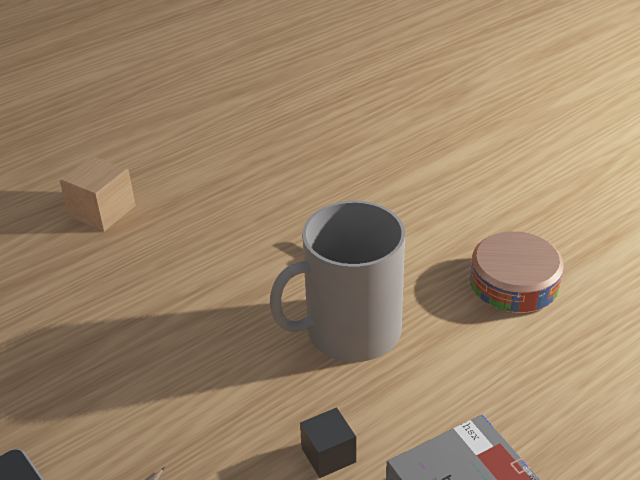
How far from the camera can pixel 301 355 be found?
849 millimetres

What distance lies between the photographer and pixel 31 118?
45.76 inches

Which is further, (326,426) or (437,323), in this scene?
(437,323)

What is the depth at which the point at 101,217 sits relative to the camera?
97.7 cm

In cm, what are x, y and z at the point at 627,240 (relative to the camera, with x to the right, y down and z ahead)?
(31.1, 0.1, 95.5)

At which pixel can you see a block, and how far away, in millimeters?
[328, 442], 734 millimeters

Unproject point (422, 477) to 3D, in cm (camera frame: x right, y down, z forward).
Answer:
(7.6, 17.6, 70.1)

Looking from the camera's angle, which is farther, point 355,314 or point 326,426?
point 355,314

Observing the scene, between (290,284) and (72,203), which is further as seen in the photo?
(72,203)

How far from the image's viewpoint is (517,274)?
0.870 m

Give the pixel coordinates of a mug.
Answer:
(349,293)

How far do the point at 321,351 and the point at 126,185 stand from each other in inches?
11.69

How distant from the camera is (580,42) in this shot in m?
1.265

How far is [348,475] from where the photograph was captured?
74.9 centimetres

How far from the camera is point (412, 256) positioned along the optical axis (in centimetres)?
94.6

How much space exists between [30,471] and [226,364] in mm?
188

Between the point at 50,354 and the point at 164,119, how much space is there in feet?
1.278

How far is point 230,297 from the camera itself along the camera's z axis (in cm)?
90.9

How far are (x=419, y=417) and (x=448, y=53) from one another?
614 millimetres
